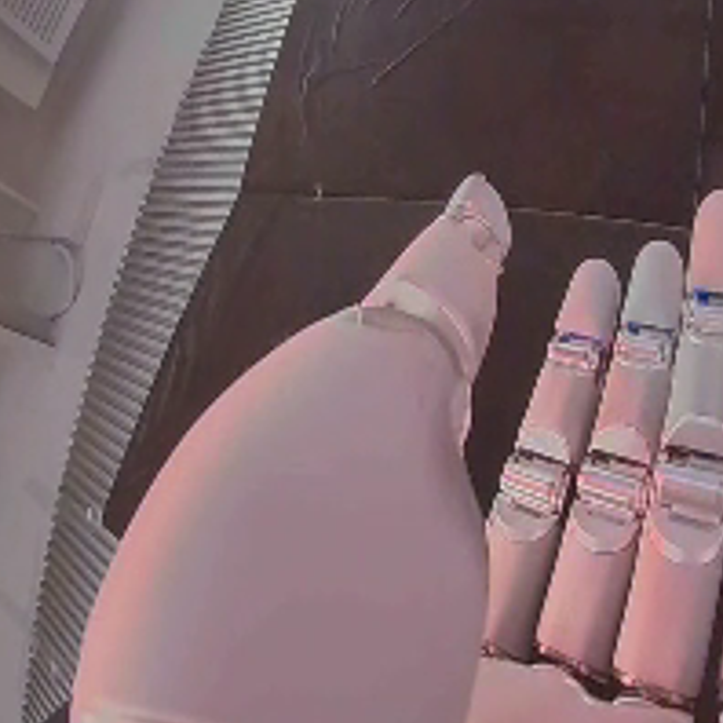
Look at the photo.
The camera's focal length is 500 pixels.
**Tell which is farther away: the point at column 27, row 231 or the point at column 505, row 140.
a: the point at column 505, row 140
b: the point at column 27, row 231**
b

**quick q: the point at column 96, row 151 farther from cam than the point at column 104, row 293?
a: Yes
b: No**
a

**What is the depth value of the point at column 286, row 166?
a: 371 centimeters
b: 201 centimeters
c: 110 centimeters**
c

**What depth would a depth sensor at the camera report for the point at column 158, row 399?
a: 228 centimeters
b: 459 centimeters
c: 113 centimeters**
c

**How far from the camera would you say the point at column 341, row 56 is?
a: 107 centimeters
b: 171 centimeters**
a

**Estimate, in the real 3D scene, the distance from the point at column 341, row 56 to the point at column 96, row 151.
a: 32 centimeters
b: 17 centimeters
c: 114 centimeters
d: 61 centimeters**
c

